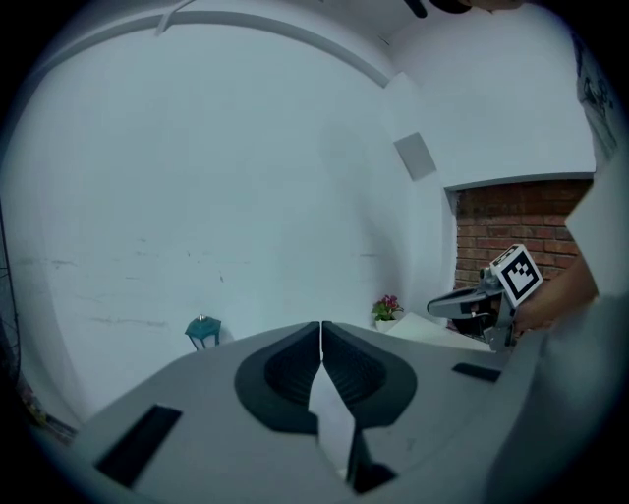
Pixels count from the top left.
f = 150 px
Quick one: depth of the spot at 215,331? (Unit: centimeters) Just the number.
25.7
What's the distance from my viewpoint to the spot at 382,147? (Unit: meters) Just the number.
0.587
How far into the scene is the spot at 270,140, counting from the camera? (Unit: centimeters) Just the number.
36.3
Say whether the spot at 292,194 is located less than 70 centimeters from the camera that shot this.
Yep
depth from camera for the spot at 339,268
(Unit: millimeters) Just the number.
488
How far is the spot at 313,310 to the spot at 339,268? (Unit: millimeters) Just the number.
162
